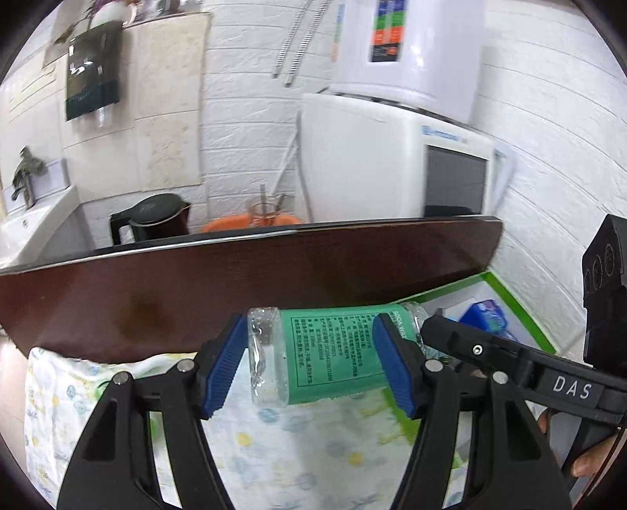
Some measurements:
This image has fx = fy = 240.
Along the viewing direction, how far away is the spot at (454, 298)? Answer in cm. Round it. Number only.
34
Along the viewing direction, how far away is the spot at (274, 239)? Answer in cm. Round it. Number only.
18
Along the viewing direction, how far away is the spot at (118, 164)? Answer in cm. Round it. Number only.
47
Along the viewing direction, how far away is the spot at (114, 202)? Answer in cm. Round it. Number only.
52
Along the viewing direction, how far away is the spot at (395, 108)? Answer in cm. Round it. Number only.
24
